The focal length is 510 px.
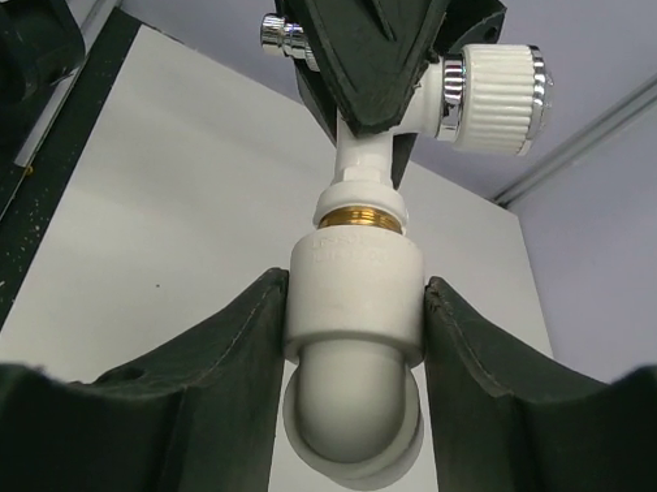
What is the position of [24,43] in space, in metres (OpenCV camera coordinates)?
(-0.217, -0.145, 0.370)

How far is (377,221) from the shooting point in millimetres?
139

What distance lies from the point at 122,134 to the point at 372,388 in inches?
19.94

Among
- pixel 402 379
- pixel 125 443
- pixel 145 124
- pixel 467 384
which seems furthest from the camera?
pixel 145 124

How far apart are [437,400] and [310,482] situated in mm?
393

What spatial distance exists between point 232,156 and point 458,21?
43.0 centimetres

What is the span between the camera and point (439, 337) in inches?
4.54

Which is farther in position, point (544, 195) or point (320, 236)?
point (544, 195)

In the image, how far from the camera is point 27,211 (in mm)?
458

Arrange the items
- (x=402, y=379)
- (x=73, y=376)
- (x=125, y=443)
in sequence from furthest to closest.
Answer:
(x=73, y=376) → (x=402, y=379) → (x=125, y=443)

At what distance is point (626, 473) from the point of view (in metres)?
0.041

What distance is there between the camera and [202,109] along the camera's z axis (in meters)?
0.625

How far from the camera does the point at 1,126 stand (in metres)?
0.454

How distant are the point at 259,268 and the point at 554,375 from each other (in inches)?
19.26

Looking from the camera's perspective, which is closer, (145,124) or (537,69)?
(537,69)

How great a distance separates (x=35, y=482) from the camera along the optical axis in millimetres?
43

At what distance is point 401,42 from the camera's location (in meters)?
0.163

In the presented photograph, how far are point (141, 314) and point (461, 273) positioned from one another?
0.456 m

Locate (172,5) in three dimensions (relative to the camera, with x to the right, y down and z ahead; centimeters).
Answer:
(-21.1, -32.5, 68.8)

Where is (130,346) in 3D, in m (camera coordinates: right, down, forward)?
(-0.166, 0.084, 0.444)

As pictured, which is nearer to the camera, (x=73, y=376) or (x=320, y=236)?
(x=320, y=236)

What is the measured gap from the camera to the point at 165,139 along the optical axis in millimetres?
573

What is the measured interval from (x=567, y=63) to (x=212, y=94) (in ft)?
1.692
